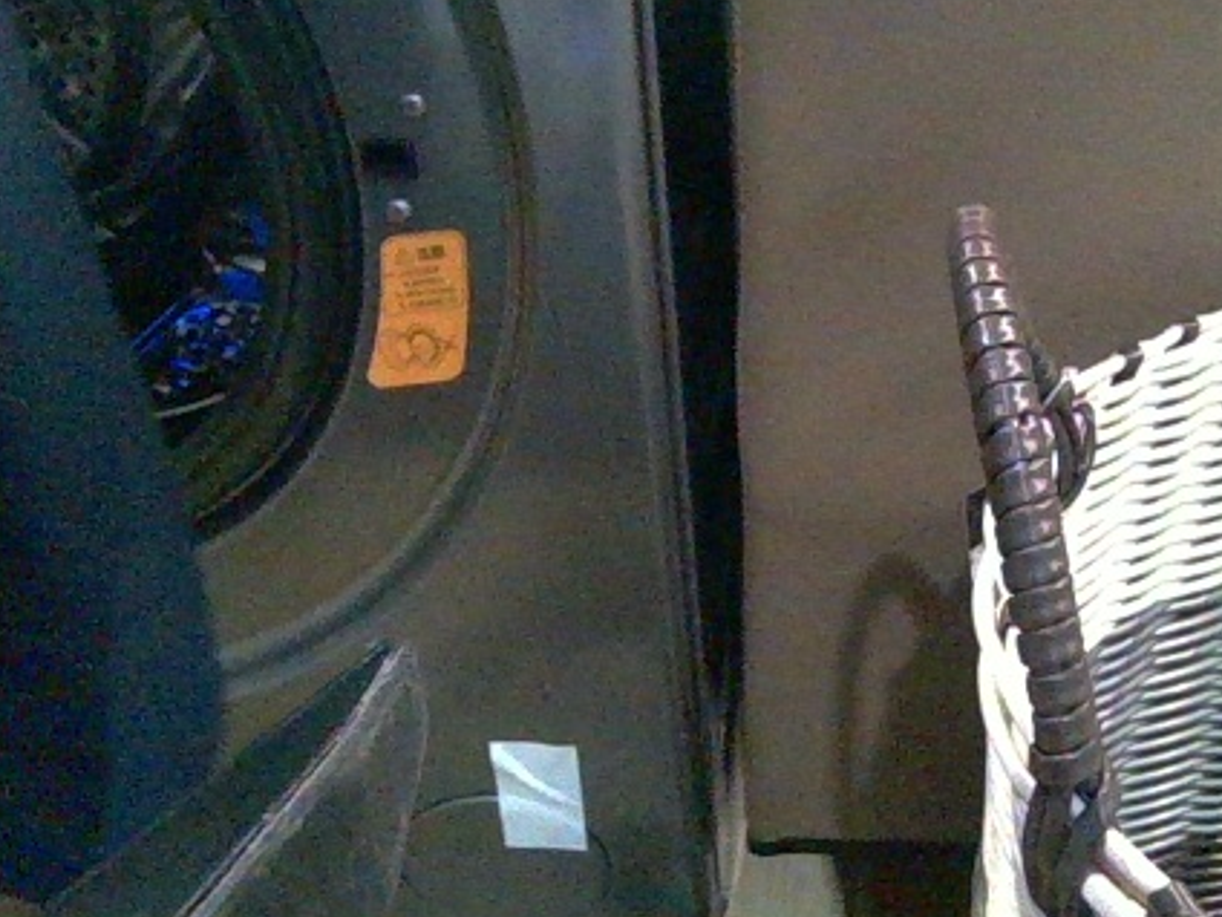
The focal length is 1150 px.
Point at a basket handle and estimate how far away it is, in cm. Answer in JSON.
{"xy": [1027, 419], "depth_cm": 20.2}
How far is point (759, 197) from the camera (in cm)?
40.9
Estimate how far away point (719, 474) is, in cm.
47.9
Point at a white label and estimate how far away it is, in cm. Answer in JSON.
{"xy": [534, 774], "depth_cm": 52.8}
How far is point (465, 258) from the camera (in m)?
0.40
